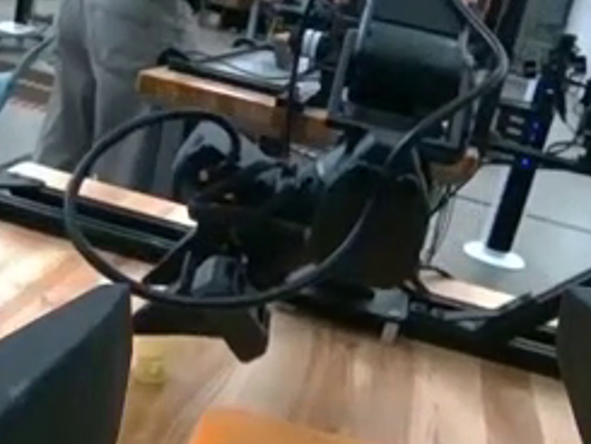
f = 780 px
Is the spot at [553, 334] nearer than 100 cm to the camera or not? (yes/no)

Yes

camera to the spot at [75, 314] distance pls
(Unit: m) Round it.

The spot at [75, 314] sits about 0.09 m away.

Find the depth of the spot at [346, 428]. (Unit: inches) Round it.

Approximately 22 in.

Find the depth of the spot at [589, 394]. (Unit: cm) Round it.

It's roughly 10 cm from the lens.

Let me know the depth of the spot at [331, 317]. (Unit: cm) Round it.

Around 71 cm.

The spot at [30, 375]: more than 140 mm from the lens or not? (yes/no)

No

